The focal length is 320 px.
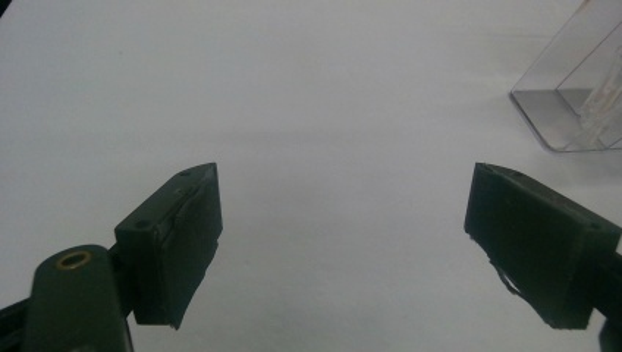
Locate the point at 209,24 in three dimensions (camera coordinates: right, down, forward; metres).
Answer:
(-0.077, -0.115, 0.240)

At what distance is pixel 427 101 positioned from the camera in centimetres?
22.0

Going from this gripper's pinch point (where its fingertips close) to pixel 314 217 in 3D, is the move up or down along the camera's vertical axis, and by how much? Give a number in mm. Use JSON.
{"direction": "down", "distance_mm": 19}

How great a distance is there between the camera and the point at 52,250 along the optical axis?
138mm

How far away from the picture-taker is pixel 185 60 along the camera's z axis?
21.4 centimetres

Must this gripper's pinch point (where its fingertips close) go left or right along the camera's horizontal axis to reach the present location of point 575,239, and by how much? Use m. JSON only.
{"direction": "right", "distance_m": 0.044}

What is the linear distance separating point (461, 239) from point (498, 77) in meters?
0.154

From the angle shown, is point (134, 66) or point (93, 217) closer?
point (93, 217)

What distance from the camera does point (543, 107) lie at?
0.227 m

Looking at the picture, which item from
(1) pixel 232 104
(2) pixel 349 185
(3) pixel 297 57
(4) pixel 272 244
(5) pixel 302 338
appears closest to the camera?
(5) pixel 302 338

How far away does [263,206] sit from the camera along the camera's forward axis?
161 millimetres

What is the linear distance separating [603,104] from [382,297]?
16.7 cm

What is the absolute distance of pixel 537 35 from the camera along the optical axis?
289 mm

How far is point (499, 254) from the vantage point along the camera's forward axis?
0.085m

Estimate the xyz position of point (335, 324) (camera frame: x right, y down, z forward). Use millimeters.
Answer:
(10, 63, 134)

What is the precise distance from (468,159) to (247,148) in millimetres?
134

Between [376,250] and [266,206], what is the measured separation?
0.059m

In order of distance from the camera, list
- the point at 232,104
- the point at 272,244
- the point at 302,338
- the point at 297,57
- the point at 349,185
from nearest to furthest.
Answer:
the point at 302,338 < the point at 272,244 < the point at 349,185 < the point at 232,104 < the point at 297,57

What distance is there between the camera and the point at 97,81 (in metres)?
0.195

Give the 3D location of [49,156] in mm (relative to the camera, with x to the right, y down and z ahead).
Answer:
(-135, -10, 163)

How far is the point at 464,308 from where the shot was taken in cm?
14.4

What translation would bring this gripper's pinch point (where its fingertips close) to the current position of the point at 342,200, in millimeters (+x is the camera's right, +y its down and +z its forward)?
(7, 11, 57)

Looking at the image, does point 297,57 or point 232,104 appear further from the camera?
point 297,57

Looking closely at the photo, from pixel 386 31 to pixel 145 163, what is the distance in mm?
211

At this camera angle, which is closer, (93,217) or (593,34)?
(93,217)

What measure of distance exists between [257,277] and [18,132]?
15.1 centimetres

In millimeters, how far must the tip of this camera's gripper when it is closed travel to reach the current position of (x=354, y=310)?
63
